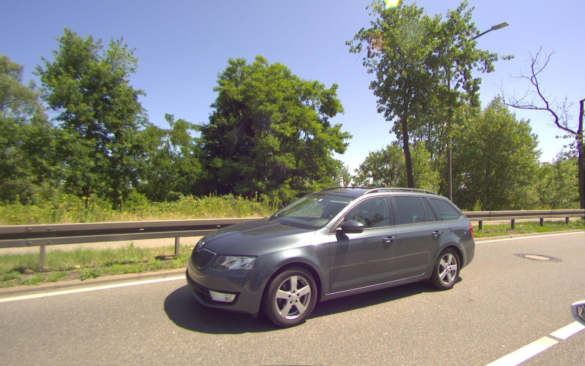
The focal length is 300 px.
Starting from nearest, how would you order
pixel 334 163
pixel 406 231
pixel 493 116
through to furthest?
1. pixel 406 231
2. pixel 493 116
3. pixel 334 163

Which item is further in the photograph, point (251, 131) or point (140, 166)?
point (251, 131)

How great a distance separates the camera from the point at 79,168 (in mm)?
15004

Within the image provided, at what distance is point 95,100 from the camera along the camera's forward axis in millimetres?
16011

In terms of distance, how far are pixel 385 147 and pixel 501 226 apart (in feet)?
54.2

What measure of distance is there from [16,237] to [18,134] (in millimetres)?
13096

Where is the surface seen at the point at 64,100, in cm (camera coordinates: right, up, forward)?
(-1200, 426, 1565)

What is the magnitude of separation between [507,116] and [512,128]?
103 cm

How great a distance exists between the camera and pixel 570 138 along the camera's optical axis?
15092mm

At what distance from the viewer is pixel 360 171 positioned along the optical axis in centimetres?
3155

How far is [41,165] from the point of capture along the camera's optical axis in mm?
13911

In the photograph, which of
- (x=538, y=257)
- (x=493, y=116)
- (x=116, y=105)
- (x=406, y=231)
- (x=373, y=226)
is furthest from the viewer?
(x=493, y=116)

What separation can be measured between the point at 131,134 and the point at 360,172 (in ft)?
72.0

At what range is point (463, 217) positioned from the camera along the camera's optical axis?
16.3ft

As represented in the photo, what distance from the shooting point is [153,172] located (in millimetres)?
20990

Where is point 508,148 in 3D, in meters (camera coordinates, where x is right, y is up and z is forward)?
(14.57, 2.39, 20.43)

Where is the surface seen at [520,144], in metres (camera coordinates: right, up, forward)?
(13.66, 2.37, 18.14)

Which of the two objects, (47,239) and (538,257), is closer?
(47,239)

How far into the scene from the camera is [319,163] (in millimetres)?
21653

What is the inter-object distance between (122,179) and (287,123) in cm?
1041

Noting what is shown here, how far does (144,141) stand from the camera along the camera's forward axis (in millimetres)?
17467

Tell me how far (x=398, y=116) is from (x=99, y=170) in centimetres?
1523

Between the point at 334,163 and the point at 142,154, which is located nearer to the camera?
the point at 142,154
